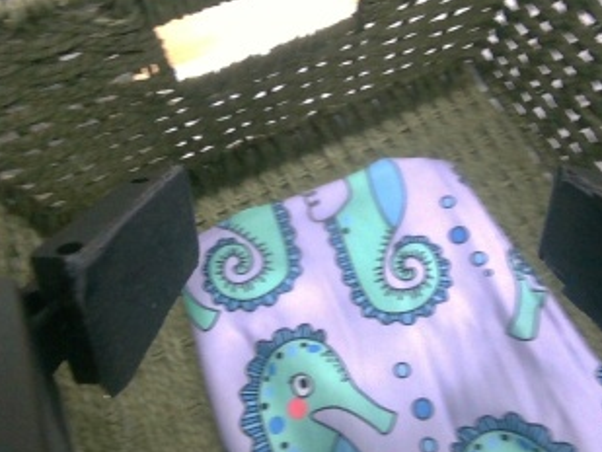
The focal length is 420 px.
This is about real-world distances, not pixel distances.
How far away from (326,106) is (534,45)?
0.11m

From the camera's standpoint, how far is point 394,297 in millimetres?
179

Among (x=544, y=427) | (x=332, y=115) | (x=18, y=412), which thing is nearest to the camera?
(x=18, y=412)

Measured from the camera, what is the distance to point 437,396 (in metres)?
0.17

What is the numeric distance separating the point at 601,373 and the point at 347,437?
9.8 cm

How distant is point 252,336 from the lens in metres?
0.18

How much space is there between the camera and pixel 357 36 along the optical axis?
0.19 meters

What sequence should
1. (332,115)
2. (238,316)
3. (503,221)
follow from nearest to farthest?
(238,316) → (503,221) → (332,115)

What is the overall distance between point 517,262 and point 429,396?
0.07 m

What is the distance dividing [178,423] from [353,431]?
78 mm

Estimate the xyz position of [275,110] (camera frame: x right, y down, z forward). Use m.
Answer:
(-0.012, -0.059, 0.219)

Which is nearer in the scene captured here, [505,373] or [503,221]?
[505,373]

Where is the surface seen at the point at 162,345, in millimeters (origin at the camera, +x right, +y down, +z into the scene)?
(-63, 55, 200)

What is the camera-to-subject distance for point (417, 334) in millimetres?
174

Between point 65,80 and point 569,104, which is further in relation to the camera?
point 569,104

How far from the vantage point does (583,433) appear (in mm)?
142

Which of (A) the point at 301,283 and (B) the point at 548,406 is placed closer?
(B) the point at 548,406

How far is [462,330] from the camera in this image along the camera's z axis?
6.64 inches

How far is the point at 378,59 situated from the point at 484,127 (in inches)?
2.84

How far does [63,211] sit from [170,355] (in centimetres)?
8.9

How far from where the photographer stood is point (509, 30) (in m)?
0.21

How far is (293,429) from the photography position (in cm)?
16.8

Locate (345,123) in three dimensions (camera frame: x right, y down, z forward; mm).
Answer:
(26, -57, 236)
